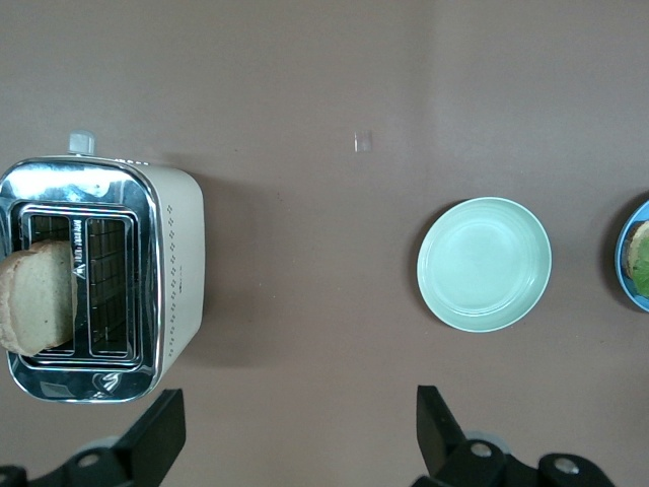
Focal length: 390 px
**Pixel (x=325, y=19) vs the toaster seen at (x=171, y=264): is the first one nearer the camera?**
No.

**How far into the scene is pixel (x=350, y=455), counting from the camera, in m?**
0.625m.

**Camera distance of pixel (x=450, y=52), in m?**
0.536m.

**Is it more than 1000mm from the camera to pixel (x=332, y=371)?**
No.

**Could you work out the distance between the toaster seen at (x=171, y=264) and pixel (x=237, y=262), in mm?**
160mm.

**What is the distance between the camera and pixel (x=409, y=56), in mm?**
534mm.

